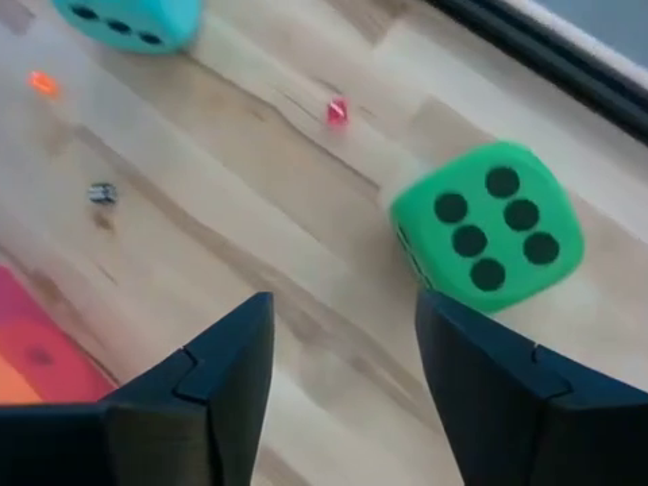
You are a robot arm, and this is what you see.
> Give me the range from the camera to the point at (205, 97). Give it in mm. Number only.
333
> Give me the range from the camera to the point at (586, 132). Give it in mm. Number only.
297
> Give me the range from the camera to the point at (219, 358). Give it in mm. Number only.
70
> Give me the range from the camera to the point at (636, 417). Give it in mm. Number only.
44
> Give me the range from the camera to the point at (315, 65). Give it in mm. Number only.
325
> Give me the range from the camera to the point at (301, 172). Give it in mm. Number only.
319
